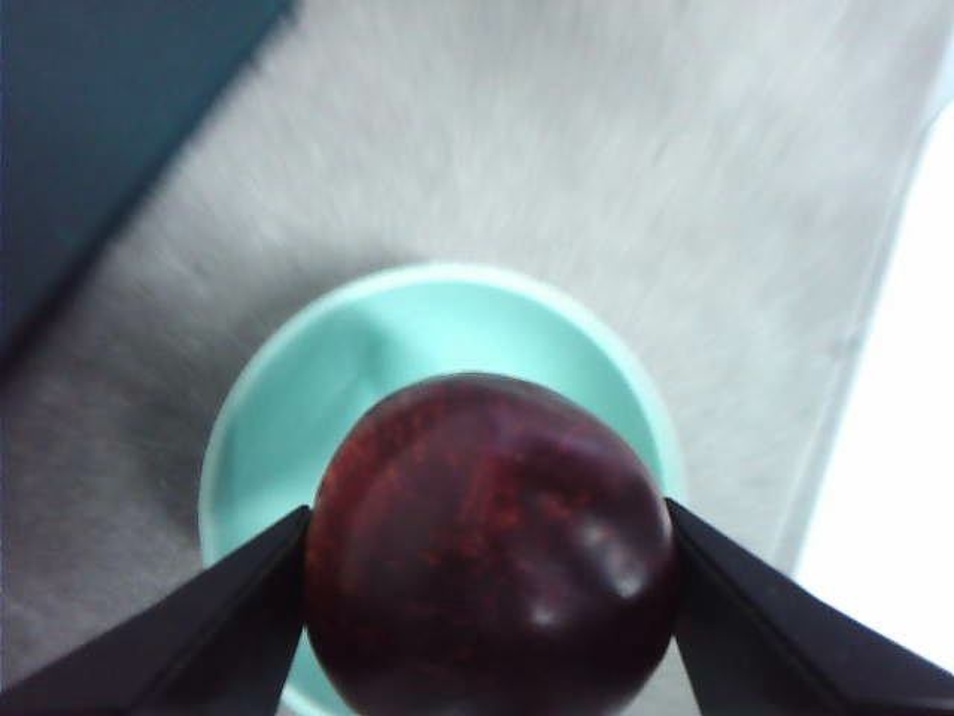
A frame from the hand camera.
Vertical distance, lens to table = 232 mm.
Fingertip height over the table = 109 mm.
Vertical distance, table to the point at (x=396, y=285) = 54 mm.
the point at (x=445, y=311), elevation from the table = 42 mm.
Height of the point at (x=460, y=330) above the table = 34 mm.
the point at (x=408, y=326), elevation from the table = 35 mm.
